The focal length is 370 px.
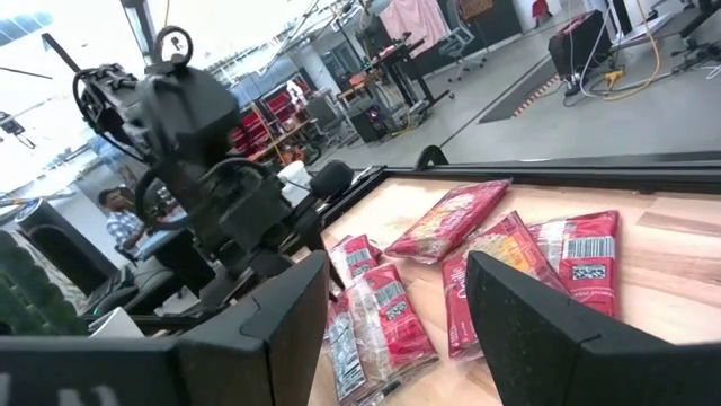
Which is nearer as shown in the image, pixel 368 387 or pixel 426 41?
pixel 368 387

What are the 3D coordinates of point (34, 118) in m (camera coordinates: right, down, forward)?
(-3.435, -0.895, 3.730)

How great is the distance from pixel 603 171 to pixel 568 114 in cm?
261.5

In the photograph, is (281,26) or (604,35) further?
(281,26)

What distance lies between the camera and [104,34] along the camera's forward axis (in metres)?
3.662

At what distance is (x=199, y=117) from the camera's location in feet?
0.984

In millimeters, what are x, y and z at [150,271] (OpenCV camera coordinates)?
(-699, 214, 1174)

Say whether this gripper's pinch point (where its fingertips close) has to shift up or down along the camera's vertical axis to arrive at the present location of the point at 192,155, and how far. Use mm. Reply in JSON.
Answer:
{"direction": "up", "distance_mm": 61}

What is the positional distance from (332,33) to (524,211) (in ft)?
16.244

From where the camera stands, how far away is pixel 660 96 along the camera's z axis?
212.8 cm

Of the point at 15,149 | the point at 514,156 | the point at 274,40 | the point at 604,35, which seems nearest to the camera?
the point at 514,156

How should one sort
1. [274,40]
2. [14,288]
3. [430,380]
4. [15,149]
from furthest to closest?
[274,40]
[15,149]
[14,288]
[430,380]

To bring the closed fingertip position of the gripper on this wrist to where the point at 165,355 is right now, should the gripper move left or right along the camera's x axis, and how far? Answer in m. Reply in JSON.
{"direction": "left", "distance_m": 0.030}

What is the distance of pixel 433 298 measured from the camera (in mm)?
372

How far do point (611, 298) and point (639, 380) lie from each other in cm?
25.6

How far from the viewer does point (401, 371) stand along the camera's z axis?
11.95 inches

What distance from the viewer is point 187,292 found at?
1116 millimetres

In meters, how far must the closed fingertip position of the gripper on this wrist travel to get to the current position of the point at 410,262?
0.362

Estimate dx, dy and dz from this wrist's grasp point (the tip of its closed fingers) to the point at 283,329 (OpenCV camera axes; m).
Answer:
(-0.026, 0.004, -0.043)

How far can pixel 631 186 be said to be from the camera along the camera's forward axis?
350 mm

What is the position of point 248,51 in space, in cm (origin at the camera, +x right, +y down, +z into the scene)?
(-147.3, -193.8, 455.5)

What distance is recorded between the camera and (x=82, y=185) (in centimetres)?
373.9

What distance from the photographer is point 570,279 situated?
0.952 ft

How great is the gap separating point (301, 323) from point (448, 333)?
0.253 meters

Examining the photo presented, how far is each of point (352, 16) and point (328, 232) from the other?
467.4 cm

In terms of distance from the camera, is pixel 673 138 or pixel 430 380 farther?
pixel 673 138

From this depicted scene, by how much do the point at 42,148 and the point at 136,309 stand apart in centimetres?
401.9
